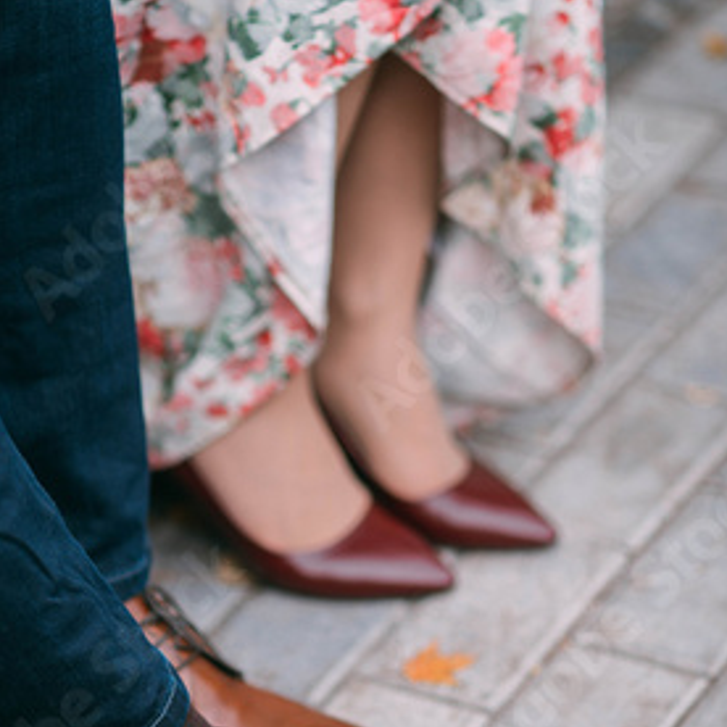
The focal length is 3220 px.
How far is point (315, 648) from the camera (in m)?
2.35
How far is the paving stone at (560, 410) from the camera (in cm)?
260.2
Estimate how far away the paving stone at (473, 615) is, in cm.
235.8
